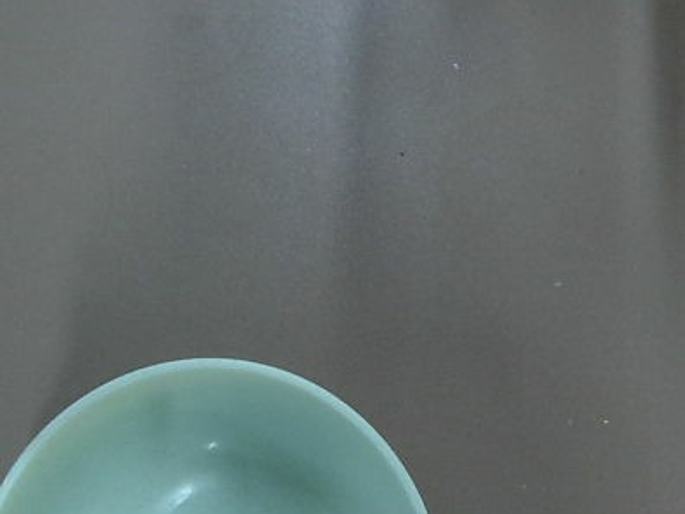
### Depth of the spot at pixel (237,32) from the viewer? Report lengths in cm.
32.6

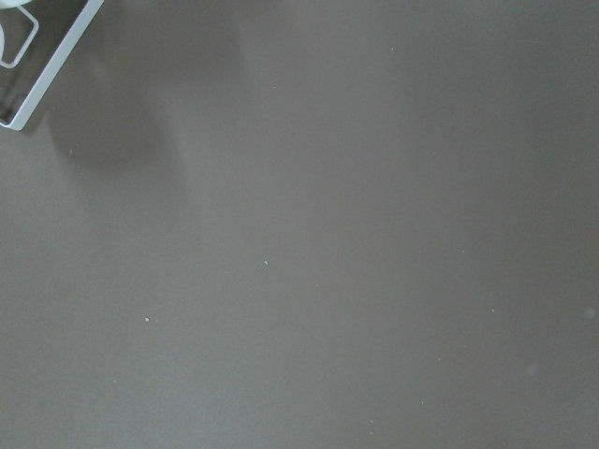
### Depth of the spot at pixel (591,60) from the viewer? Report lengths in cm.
34.7

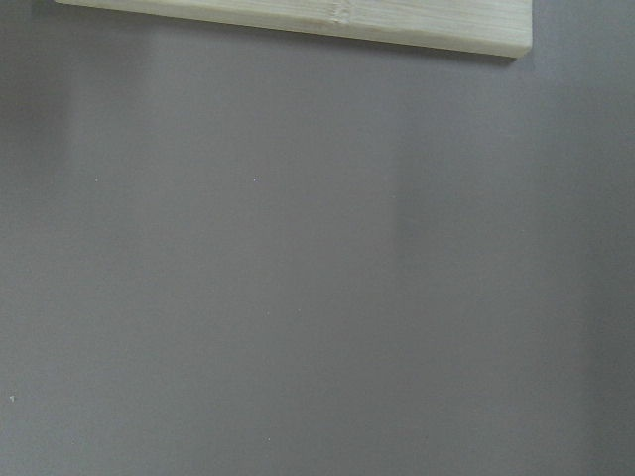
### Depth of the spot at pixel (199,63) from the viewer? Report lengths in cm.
31.1

